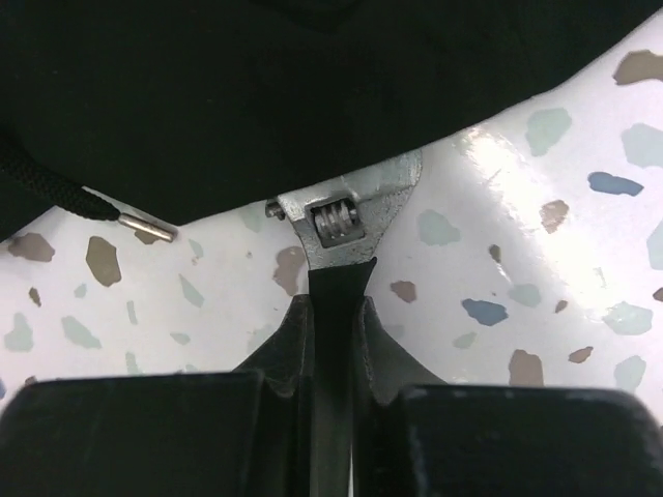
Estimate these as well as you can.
lens-to-adjustable wrench seen at <347, 212> distance: 0.133 m
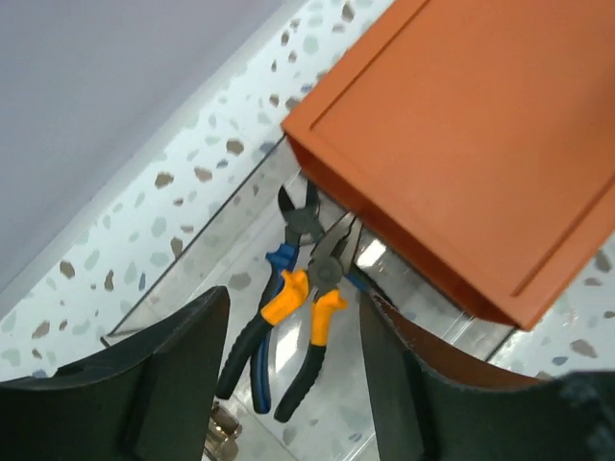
lens-to-spot at <136, 70> distance: 0.327 m
